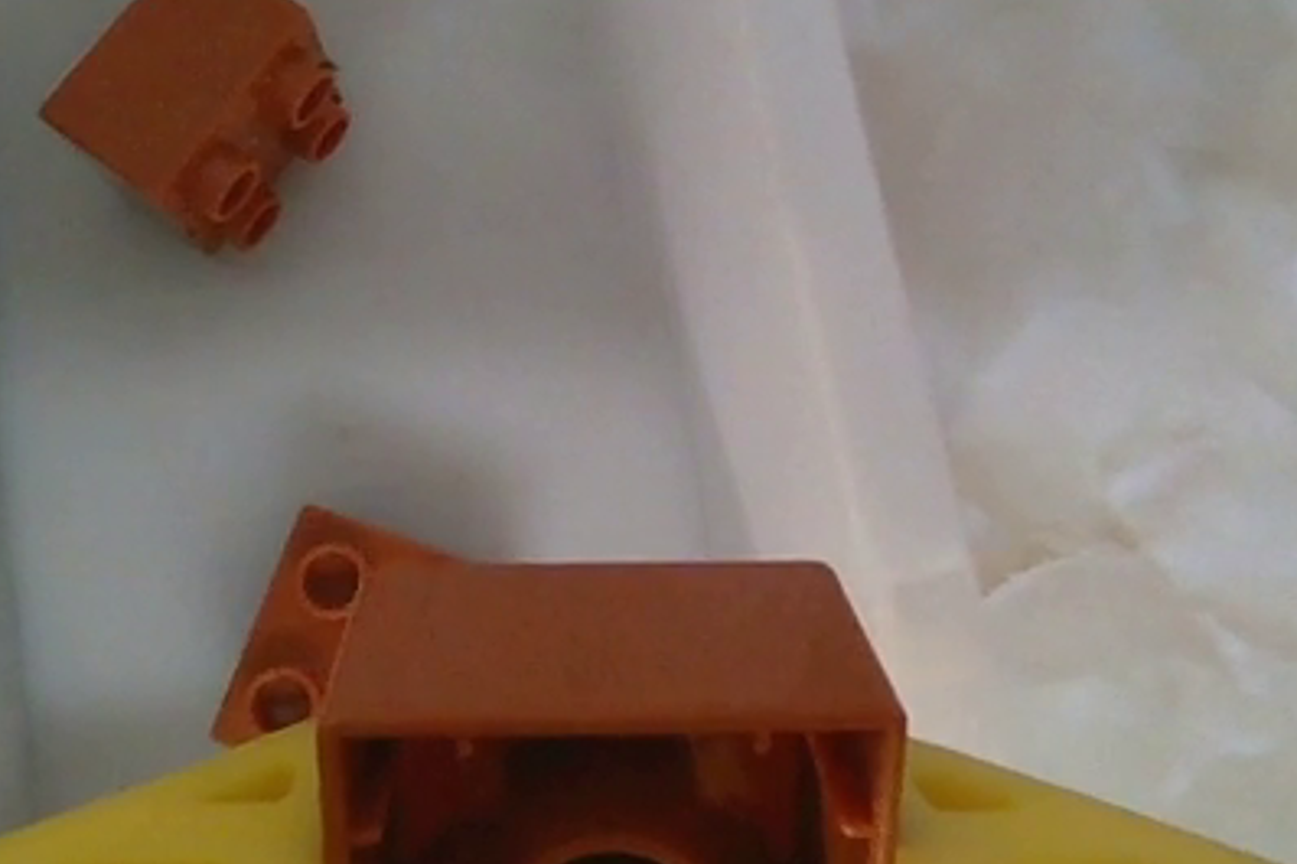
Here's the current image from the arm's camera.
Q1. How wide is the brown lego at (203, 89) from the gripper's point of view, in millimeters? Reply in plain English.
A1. About 32 mm, judging by the image.

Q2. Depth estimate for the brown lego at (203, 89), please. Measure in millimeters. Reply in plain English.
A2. It's roughly 162 mm from the lens.

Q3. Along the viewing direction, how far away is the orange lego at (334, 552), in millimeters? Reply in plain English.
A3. About 162 mm from the camera.

